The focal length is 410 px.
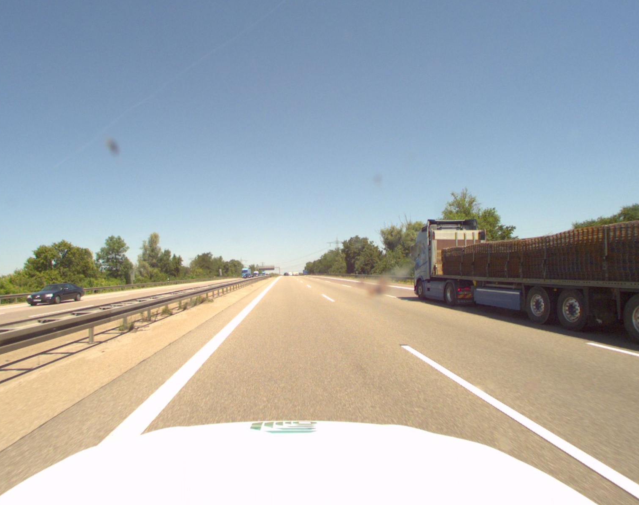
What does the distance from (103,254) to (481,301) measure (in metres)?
69.9

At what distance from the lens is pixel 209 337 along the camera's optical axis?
30.0ft

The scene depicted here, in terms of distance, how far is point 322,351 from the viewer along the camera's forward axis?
7.57 metres

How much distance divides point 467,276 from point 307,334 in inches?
346

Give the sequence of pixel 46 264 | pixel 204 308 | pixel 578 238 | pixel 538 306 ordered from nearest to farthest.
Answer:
pixel 578 238 < pixel 538 306 < pixel 204 308 < pixel 46 264

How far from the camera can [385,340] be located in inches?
347

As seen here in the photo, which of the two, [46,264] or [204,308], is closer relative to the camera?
[204,308]

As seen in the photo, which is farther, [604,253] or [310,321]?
[310,321]

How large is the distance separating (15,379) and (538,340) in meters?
9.61

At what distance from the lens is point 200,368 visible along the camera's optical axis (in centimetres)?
619

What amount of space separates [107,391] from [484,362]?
18.7ft

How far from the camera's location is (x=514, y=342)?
875 cm

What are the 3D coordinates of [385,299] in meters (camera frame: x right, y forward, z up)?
(3.19, 21.00, -2.39)

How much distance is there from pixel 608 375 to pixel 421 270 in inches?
605

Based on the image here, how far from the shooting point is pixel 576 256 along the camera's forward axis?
34.6 feet

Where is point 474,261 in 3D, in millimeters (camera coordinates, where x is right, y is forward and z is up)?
(5545, 15581, -353)

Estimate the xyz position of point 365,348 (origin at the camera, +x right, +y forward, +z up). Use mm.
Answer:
(833, 7886, -1827)

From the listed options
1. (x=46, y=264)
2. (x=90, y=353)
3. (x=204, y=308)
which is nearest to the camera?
(x=90, y=353)

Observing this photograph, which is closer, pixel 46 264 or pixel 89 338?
pixel 89 338

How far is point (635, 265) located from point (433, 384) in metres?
5.96

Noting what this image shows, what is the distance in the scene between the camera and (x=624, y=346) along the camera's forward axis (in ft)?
27.4

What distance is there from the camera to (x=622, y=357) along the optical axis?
7448 mm

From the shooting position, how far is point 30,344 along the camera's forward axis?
232 inches
